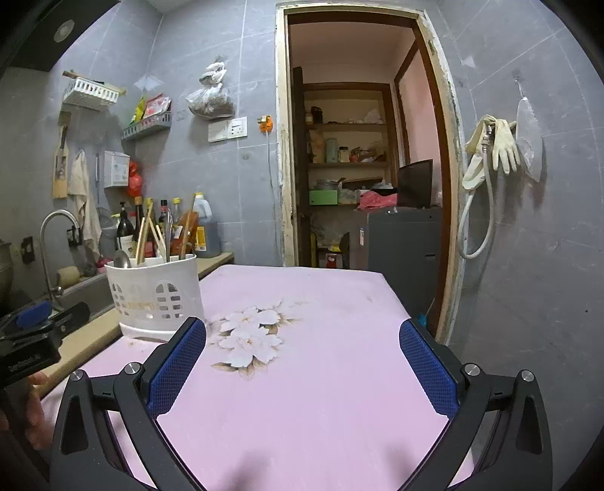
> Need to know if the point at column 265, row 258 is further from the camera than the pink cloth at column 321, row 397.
Yes.
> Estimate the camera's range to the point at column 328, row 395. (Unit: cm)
21.2 cm.
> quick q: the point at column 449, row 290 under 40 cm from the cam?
No.
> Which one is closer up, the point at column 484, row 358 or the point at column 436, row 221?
The point at column 484, row 358.
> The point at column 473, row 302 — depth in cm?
80.3 cm.
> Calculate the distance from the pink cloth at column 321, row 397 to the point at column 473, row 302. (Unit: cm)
96.1 cm.
